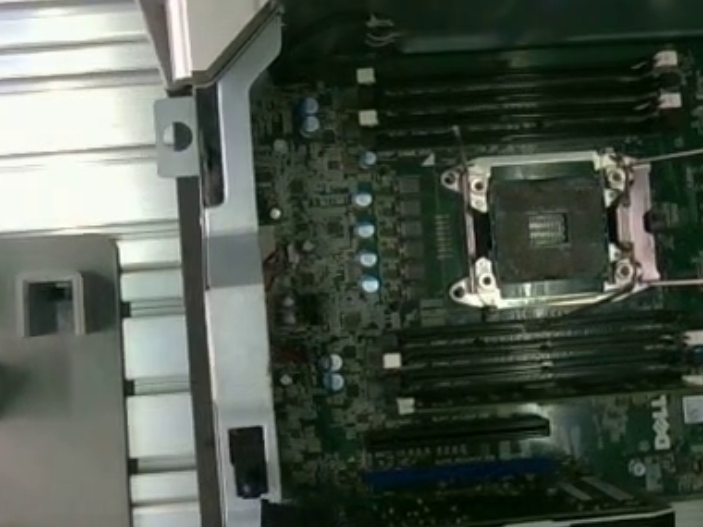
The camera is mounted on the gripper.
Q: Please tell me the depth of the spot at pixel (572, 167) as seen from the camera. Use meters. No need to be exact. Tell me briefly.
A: The spot at pixel (572, 167) appears at a camera distance of 0.38 meters.
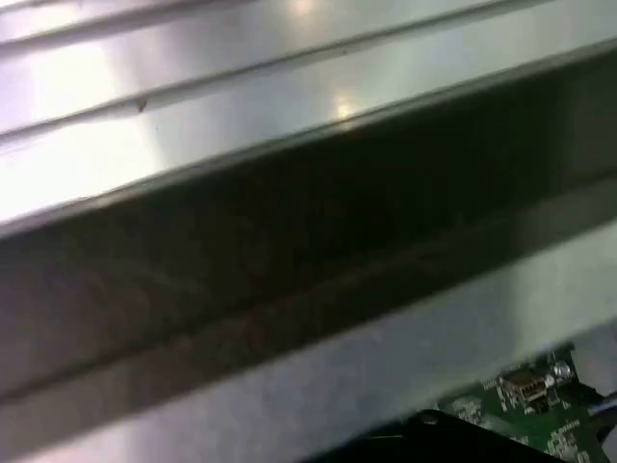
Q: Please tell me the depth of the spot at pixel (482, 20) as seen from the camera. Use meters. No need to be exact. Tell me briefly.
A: The spot at pixel (482, 20) appears at a camera distance of 0.21 meters.
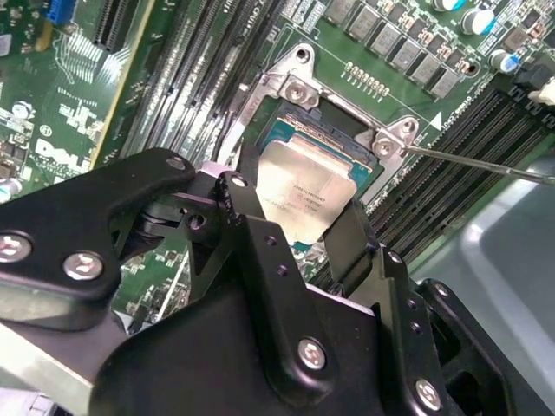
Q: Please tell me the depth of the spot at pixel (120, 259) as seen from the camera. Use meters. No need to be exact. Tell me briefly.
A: The spot at pixel (120, 259) appears at a camera distance of 0.09 meters.
